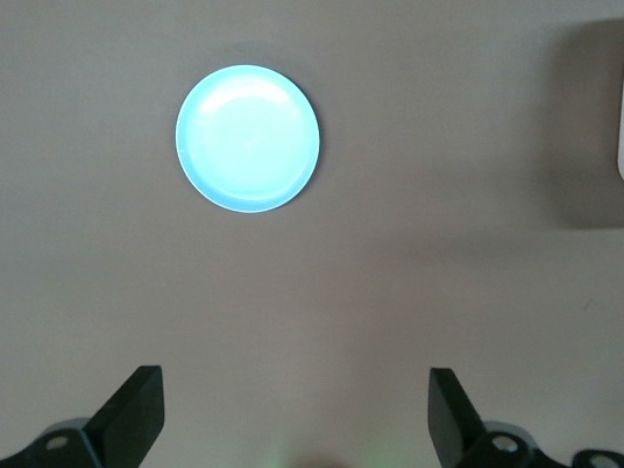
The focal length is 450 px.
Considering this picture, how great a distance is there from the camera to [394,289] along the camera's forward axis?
624 mm

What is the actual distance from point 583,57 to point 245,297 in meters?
0.534

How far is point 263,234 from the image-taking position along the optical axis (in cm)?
61.9

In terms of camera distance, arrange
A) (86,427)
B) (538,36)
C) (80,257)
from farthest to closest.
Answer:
(80,257), (538,36), (86,427)

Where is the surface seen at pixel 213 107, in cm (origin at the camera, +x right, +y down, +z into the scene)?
(-12.5, -16.1, 57.3)

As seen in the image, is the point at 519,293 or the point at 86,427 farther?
the point at 519,293

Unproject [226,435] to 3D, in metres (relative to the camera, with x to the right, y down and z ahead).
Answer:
(-0.132, 0.313, 0.708)

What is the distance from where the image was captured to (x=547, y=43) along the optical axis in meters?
0.528

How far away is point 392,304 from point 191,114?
369mm

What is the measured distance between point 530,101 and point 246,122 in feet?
1.172

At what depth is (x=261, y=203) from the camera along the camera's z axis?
1.955ft

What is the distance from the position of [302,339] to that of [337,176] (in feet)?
0.790

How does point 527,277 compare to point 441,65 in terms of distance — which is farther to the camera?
point 527,277

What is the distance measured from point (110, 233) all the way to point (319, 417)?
1.337ft

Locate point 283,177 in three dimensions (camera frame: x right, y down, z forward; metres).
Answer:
(-0.037, -0.074, 0.591)

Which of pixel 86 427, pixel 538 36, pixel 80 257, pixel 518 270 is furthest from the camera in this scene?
pixel 80 257

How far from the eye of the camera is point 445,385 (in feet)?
0.441

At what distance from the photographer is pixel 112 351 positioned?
686 mm

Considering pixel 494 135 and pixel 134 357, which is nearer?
pixel 494 135

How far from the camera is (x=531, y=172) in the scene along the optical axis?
568 mm

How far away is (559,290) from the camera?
0.604 m

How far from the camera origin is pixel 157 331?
671 mm

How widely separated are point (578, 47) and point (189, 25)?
1.565ft
